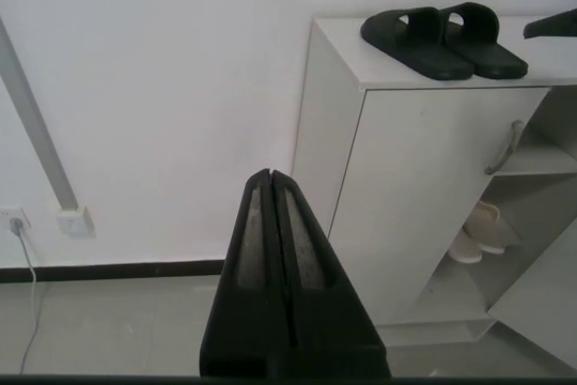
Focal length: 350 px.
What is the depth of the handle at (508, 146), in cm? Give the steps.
Real size ≈ 9.7 cm
Endpoints: (491, 175), (523, 122)
Size in the image = √((523 − 491)² + (175 − 122)²) = 62 px
Distance from the camera = focal length × real size / size in the image = 350 × 9.7 / 62 = 54.8 cm
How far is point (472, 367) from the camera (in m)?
1.04
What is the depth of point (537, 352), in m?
1.07
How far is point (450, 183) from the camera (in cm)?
60.7
